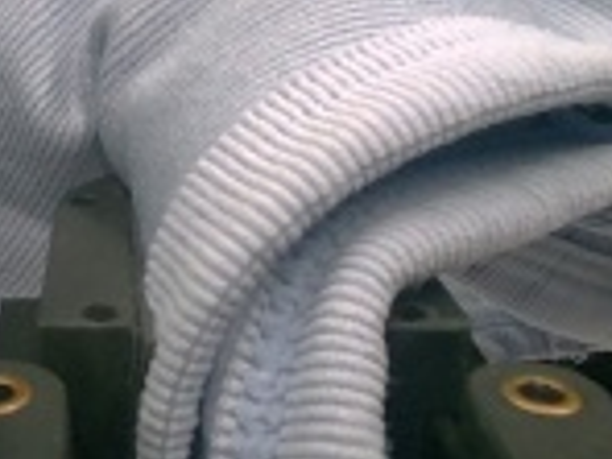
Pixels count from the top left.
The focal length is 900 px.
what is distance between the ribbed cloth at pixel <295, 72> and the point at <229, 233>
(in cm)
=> 1.8
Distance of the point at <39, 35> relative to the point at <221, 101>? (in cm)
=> 3.2
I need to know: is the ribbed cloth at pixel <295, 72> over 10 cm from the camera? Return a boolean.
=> false
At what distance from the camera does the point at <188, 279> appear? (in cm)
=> 7.9
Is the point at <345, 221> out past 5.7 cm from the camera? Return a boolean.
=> true
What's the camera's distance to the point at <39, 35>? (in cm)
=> 10.6
